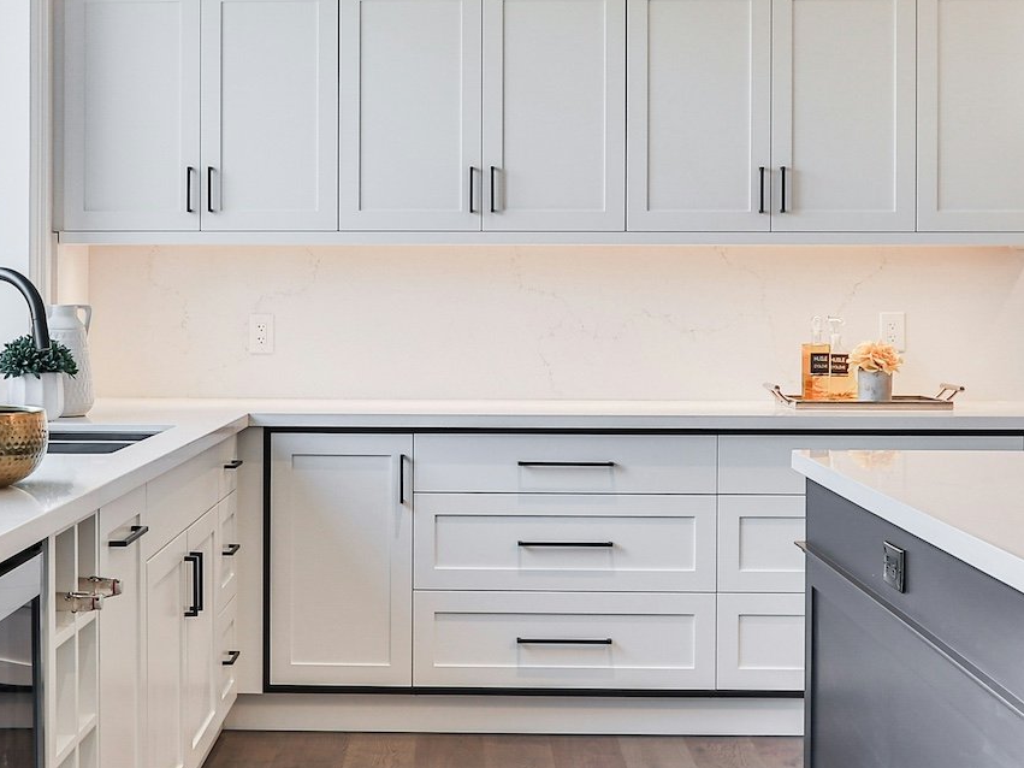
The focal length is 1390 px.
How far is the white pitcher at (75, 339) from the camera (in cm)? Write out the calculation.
Edge pixels: (70, 303), (72, 417)
Actual size ~ 28.6 cm
Apparent size = sqrt((72 - 70)**2 + (417 - 303)**2) = 114 px
Depth = focal length * actual size / apparent size = 1390 * 28.6 / 114 = 348.7 cm
